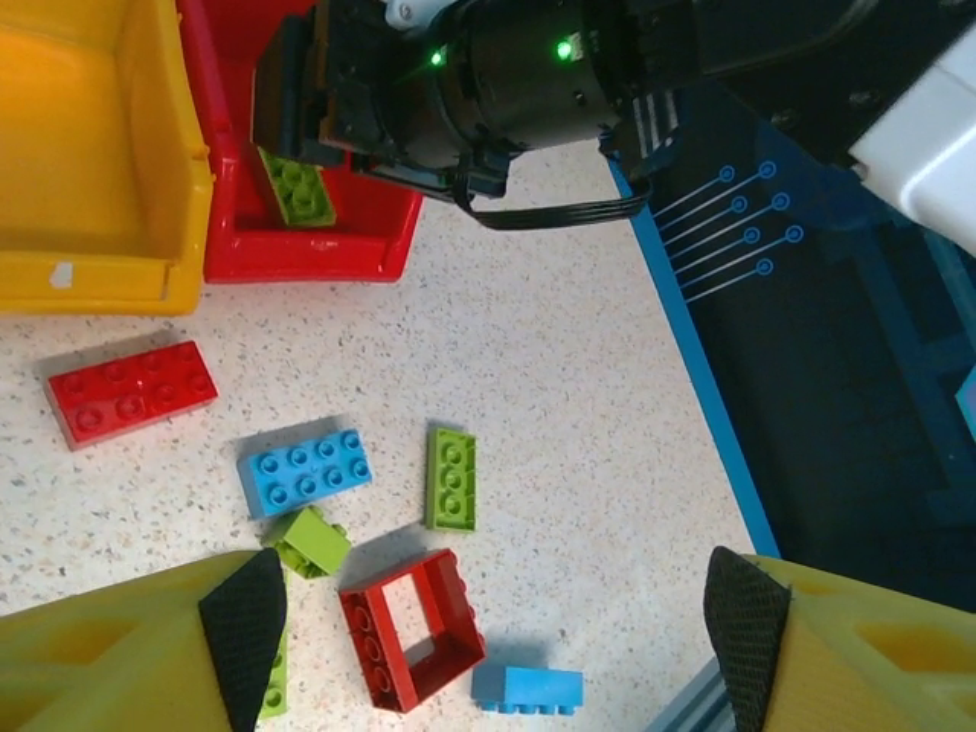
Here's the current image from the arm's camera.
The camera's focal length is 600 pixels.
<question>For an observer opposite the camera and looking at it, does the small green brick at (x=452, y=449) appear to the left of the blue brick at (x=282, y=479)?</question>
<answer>yes</answer>
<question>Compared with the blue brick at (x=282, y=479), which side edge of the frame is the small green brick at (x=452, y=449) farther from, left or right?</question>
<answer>left</answer>
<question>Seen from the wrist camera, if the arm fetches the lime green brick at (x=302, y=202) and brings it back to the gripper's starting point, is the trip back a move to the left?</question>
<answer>no</answer>
